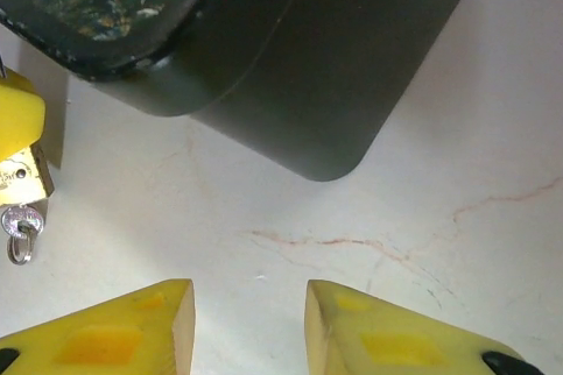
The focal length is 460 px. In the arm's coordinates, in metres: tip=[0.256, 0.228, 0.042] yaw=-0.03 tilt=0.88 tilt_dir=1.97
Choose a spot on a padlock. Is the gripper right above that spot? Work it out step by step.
Padlock: pixel (7, 179)
Where the gripper would land: (303, 298)
Gap right in the image ≈ -0.100 m
Gap up in the image ≈ 0.038 m
Image right, in the arm's axes = (cos(yaw), sin(yaw)) = (cos(-0.03), sin(-0.03)) = (1.000, -0.030)
Image up, in the arm's axes = (-sin(yaw), cos(yaw)) = (0.030, 1.000)
Move = gap right × image right + gap up × image up = -0.100 × (1.000, -0.030) + 0.038 × (0.030, 1.000) = (-0.099, 0.041) m
New position = tip + move = (0.256, 0.228) + (-0.099, 0.041) = (0.157, 0.269) m
Length of the move = √((-0.099)² + 0.041²) = 0.107 m
Lined up (within 0.02 m)? 0.107 ≥ 0.02, so no
